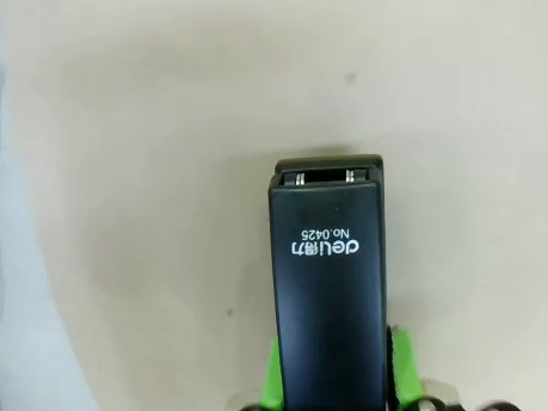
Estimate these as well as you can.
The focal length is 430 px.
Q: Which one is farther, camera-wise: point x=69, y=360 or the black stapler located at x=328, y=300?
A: Point x=69, y=360
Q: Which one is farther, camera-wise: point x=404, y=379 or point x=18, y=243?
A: Point x=18, y=243
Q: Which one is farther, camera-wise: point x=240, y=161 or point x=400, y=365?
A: Point x=240, y=161
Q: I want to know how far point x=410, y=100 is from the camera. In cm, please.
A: 14.4 cm
